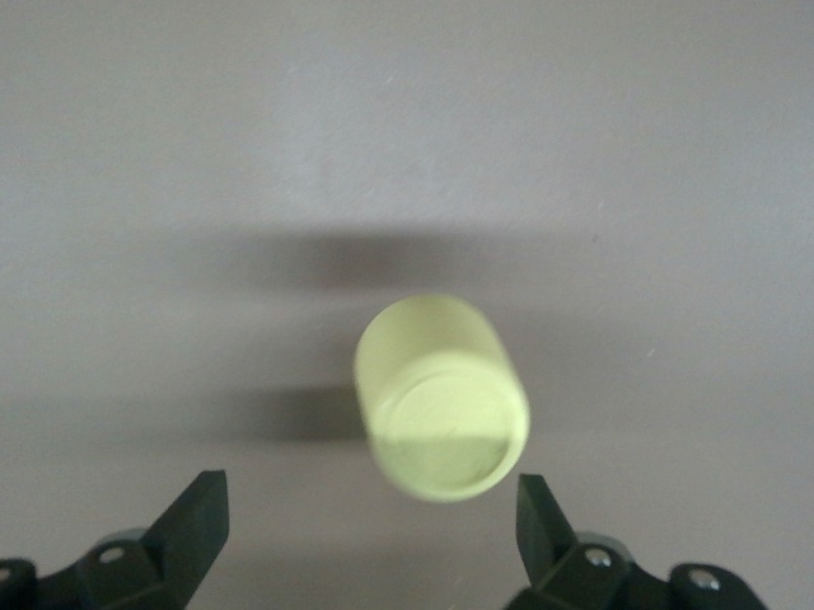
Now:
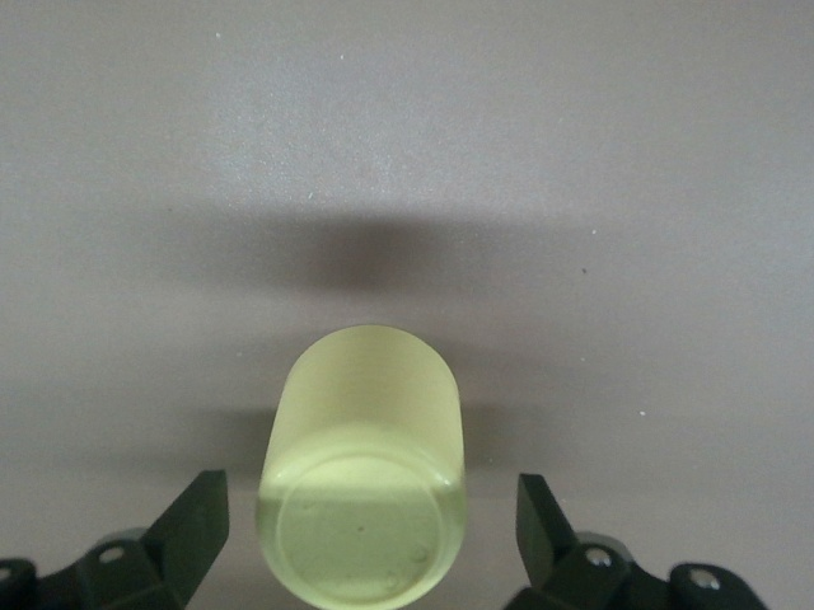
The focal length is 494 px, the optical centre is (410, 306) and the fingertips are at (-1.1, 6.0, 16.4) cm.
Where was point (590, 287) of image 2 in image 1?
[602, 271]
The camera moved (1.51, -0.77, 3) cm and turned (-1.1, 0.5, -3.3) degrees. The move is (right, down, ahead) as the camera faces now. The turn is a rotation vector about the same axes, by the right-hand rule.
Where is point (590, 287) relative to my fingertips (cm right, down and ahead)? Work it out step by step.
Same point in image 1: (602, 271)
Lens distortion: small
Corrected for the turn = (602, 271) rotated by (1.1, -0.5, 3.3) degrees = (599, 273)
Parallax in y = 273 - 287 = -14 px
Pixels from centre = 273 - 306 = -33 px
Depth = (focal length * move down - pixels from centre * move ahead) / parallax = (494 * (-0.77) - (-33) * 3) / (-14) = (-380.38 - (-99)) / (-14) = -281.38 / (-14) = 20.1 cm
Right of the camera = (x - centre x) * depth / focal length = (590 - 410) * 20.1 / 494 = 7.3 cm
Down from the camera = (y - centre y) * depth / focal length = (287 - 306) * 20.1 / 494 = -0.8 cm
From the fingertips = (right, down, depth) - fingertips = (7.3, -0.8, 20.1) - (-1.1, 6.0, 16.4) = (8.4, -6.8, 3.7) cm
If I closed now, would that point be between the fingertips? no
